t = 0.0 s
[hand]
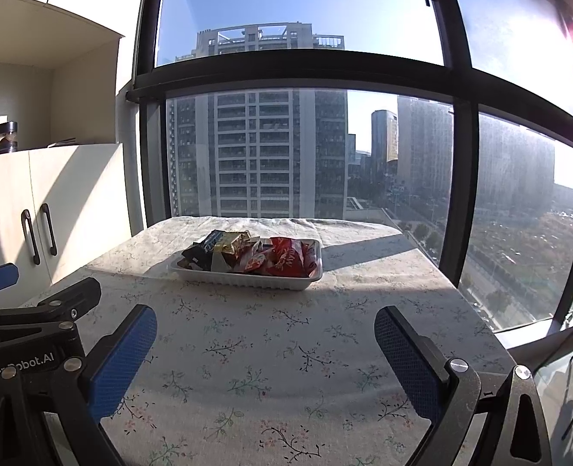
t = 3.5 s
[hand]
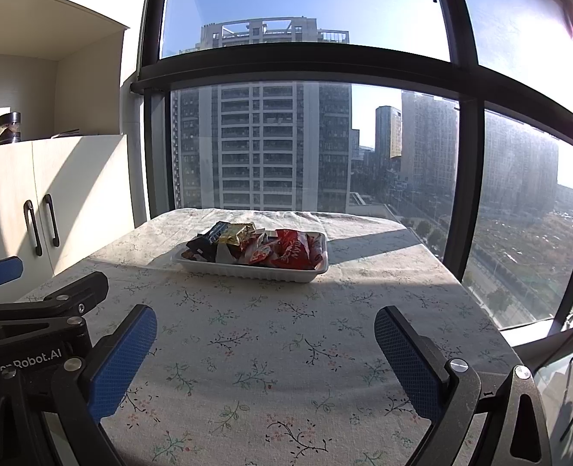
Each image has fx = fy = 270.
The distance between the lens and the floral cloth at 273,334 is 31.4 cm.
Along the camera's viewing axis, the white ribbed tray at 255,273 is 43.4 cm out.
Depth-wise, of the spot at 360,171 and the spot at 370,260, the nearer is the spot at 370,260.
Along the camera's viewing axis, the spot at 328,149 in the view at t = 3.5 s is 85.5 cm out.
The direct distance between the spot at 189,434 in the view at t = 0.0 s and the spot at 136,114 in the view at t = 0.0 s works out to 99.3 cm.
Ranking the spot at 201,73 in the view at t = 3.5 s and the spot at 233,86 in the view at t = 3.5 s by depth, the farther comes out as the spot at 233,86 in the view at t = 3.5 s.
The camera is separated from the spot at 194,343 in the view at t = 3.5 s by 28.5 cm.
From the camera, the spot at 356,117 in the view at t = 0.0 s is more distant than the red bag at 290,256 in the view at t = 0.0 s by 36.9 cm.
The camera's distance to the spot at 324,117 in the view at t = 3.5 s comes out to 82.2 cm.
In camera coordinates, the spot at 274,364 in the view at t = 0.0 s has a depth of 27.5 cm.
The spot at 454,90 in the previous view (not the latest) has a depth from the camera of 67.1 cm.
